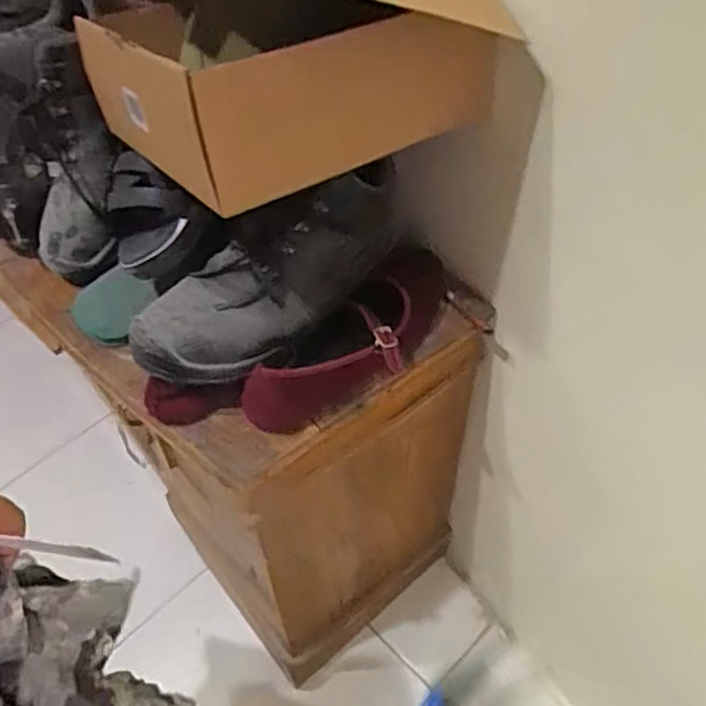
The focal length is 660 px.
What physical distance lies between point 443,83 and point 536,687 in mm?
801

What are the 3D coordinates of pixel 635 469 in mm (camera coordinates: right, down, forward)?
(289, 120, 685)

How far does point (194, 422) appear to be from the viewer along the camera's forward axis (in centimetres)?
58.4

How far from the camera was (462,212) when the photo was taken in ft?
2.273

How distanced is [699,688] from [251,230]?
647 millimetres

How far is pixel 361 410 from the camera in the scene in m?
0.610

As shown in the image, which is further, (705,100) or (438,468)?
(438,468)

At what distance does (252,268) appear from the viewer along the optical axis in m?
0.566

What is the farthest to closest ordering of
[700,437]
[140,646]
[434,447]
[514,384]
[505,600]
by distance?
[140,646] → [505,600] → [434,447] → [514,384] → [700,437]

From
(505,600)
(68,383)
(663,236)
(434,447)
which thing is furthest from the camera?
(68,383)

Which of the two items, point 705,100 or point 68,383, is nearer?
point 705,100

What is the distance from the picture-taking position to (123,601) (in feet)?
1.671

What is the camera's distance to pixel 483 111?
20.10 inches

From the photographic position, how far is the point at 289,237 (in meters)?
0.558

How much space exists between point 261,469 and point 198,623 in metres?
0.592

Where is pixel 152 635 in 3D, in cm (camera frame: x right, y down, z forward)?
(-31.4, 44.2, 104.0)

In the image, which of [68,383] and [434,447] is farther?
[68,383]

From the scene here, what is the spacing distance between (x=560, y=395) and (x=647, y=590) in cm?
23.5

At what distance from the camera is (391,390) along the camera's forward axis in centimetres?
62.5

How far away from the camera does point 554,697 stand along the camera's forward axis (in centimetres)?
89.3

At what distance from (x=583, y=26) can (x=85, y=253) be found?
1.937ft

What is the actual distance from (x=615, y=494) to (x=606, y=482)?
0.051 feet

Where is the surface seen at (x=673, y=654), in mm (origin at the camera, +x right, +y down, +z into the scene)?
(341, 321, 713)
